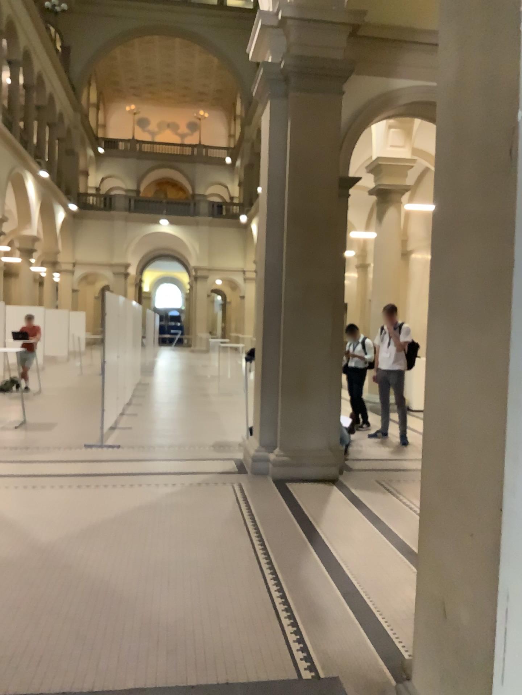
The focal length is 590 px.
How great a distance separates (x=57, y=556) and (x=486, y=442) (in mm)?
3082

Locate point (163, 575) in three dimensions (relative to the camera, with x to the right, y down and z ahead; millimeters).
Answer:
(-587, 1431, 3549)

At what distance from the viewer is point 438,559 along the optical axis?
1.93 meters

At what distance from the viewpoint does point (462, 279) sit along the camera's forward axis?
5.95ft

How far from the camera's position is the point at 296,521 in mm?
4633

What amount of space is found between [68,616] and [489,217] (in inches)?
110

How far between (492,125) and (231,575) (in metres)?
2.94

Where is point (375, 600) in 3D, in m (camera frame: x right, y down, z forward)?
(0.65, 1.47, 3.31)

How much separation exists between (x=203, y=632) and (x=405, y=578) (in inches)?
54.3

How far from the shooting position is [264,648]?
2.77m

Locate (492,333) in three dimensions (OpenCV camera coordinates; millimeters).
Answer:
(663, -17, 1671)

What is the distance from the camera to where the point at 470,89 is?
70.4 inches

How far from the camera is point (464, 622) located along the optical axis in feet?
5.69

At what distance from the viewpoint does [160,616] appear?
3.06 metres

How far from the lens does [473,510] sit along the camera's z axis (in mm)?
1696

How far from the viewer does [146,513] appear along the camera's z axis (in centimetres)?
470
